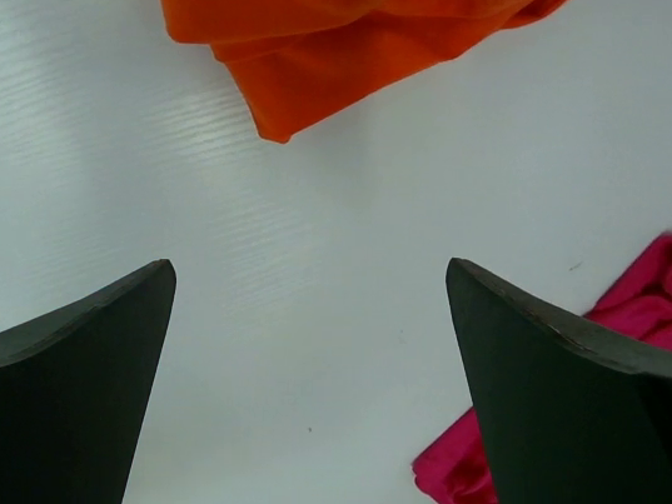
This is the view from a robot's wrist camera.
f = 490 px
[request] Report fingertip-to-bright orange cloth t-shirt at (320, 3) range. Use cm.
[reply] 10.1
